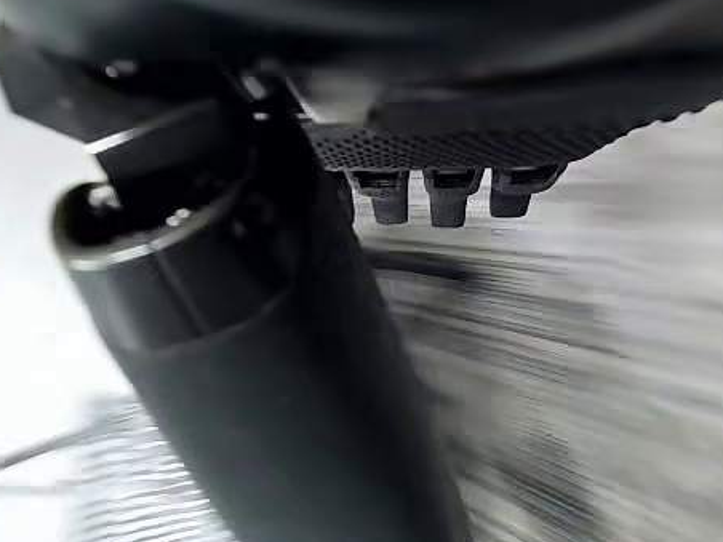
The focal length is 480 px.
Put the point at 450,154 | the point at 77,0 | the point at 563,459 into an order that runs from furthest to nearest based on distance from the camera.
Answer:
the point at 563,459 > the point at 450,154 > the point at 77,0

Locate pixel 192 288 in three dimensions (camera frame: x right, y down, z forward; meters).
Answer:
(-0.017, 0.002, 0.051)

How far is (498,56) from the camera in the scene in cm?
5.4

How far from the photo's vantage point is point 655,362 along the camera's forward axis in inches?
22.58

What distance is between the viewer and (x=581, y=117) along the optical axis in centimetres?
6.9

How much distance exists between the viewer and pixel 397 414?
0.208ft

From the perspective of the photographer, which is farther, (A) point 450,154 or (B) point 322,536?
(A) point 450,154

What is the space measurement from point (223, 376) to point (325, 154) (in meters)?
0.04

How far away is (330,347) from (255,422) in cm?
1.2

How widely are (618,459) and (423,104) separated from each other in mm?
680

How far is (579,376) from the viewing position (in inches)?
25.22

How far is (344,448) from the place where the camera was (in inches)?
2.32

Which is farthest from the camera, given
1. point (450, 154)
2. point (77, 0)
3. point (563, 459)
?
point (563, 459)

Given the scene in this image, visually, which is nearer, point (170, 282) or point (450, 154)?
point (170, 282)

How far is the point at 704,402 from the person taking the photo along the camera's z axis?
0.53 metres

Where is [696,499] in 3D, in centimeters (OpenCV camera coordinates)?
(40.4, 27.5, 52.1)

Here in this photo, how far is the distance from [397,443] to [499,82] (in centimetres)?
4.7

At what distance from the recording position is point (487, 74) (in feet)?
0.18

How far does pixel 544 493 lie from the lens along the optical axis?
659 mm

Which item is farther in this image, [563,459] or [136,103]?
[563,459]

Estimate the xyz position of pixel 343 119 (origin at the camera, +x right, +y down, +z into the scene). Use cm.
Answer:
(-0.2, -2.0, 6.9)

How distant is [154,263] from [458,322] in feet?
2.56

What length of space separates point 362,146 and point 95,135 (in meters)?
0.04
